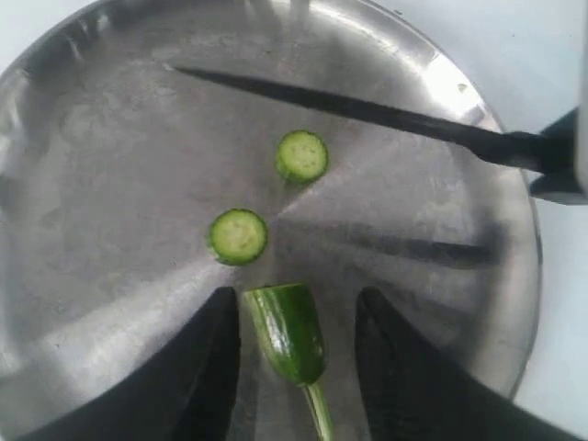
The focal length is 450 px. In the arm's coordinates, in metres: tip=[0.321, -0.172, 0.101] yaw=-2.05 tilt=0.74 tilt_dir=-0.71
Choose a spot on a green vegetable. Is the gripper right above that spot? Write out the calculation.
Green vegetable: pixel (282, 310)
Where the gripper would land: (266, 334)
Error right in the image: about 0.006 m
Error up in the image: about 0.009 m
Image right, in the arm's axes = (cos(yaw), sin(yaw)) = (cos(-2.05), sin(-2.05)) = (-0.461, -0.887)
Image up, in the arm's axes = (-sin(yaw), cos(yaw)) = (0.887, -0.461)
Move = error right * image right + error up * image up = 0.006 * (-0.461, -0.887) + 0.009 * (0.887, -0.461) = (0.005, -0.009) m
Goal = tip + move = (0.321, -0.172) + (0.005, -0.009) = (0.326, -0.181) m
Length of the move = sqrt(0.005^2 + (-0.009)^2) = 0.010 m
Lined up (within 0.02 m)? 0.010 < 0.02, so yes
